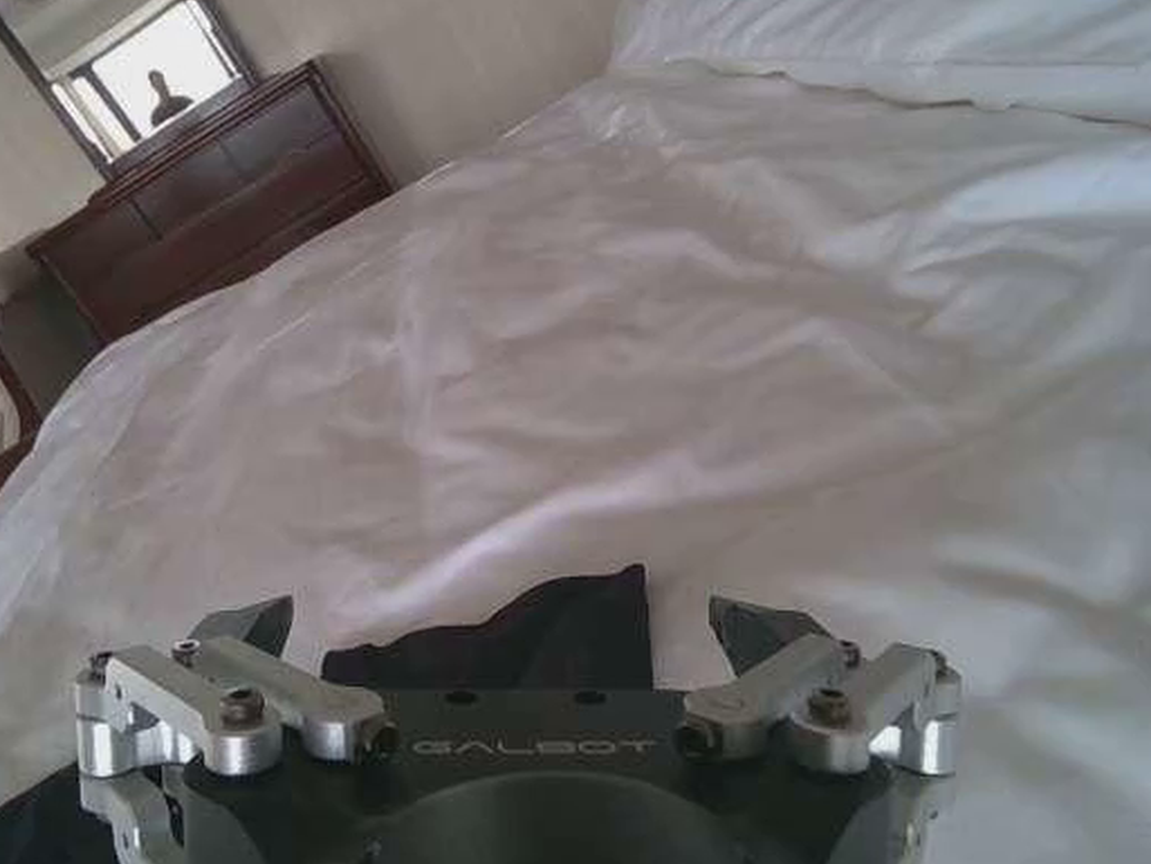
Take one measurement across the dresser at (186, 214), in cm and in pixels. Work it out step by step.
True span ≈ 113.4 cm
Opposite edges: (63, 288), (349, 119)
Span in the image = √((349 - 63)² + (288 - 119)²) = 332 px
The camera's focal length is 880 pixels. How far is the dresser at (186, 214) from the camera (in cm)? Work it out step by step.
Depth = focal length · true span / span in the image = 880 · 113.4 / 332 = 300.6 cm
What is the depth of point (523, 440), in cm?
54.6
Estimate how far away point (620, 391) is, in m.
0.534
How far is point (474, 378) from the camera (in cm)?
65.3
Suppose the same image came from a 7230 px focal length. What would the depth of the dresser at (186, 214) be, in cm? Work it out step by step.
Depth = focal length · true span / span in the image = 7230 · 113.4 / 332 = 2469.5 cm
